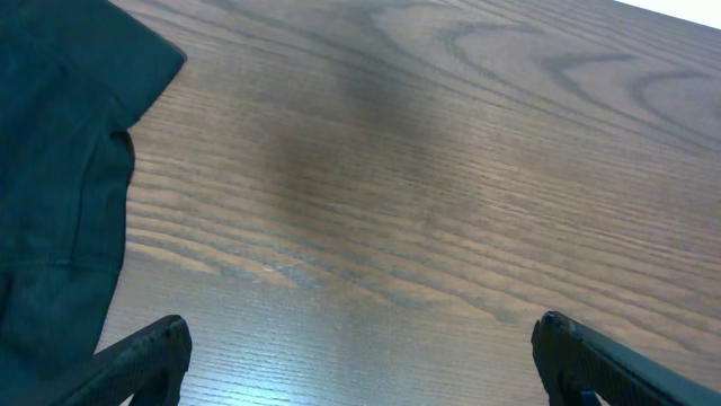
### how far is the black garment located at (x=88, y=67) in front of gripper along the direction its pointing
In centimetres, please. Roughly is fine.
Looks like 24 centimetres.

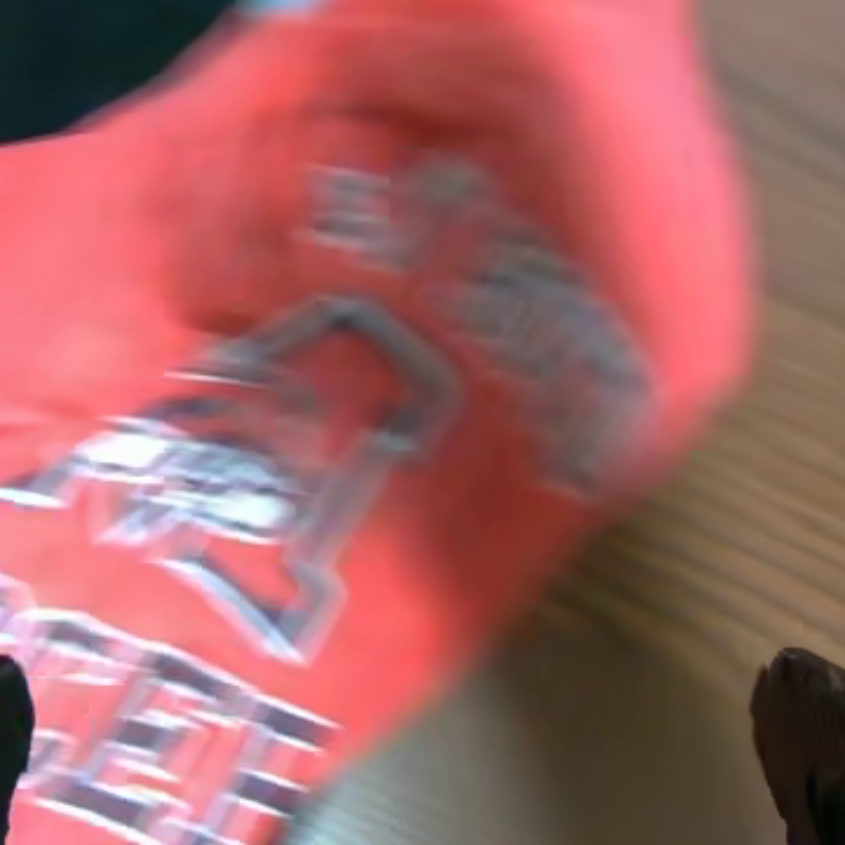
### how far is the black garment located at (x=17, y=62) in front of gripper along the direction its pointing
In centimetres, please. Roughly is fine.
Looks like 22 centimetres.

